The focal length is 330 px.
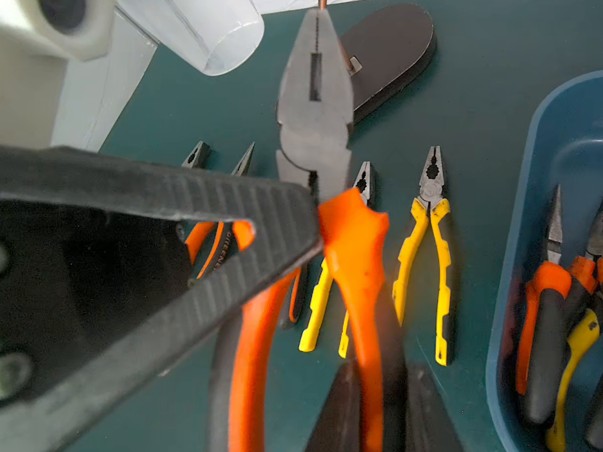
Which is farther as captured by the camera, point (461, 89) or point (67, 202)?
point (461, 89)

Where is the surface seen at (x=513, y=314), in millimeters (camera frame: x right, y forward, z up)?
(132, 187, -52)

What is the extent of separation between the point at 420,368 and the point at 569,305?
17.4cm

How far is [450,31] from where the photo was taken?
0.356 m

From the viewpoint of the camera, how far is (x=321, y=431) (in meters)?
0.069

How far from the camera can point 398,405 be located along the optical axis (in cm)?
7.9

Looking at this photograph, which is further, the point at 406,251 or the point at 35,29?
the point at 406,251

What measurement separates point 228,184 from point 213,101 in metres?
0.516

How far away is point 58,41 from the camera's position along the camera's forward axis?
0.345ft

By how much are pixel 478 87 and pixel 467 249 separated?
17.0 cm

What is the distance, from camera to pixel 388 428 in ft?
0.249

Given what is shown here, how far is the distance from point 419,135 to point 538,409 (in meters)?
0.246

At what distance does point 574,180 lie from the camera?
222 millimetres

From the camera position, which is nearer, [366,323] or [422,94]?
[366,323]

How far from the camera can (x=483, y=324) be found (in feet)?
0.774

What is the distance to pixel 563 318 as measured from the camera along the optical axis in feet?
0.577

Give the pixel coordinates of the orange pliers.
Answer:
(312, 114)

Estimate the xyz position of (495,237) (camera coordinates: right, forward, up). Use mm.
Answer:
(163, 251, -10)
